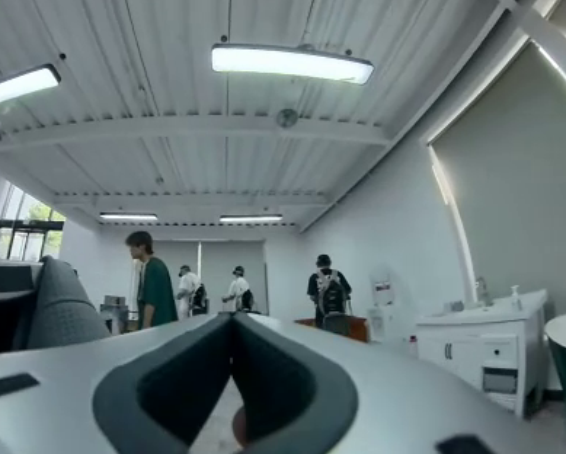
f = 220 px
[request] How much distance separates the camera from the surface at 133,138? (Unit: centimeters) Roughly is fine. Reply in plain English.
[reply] The surface at 133,138 has a depth from the camera of 213 cm.
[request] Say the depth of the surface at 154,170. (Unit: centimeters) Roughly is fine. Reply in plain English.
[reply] From where the picture was taken, the surface at 154,170 is about 289 cm away.
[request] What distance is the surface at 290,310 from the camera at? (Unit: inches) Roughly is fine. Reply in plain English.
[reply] The range from the camera to the surface at 290,310 is 212 in.
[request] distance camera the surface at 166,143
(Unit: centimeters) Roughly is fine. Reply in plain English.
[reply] The range from the camera to the surface at 166,143 is 235 cm.
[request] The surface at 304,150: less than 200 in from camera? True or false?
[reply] true
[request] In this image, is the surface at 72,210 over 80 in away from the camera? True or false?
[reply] true
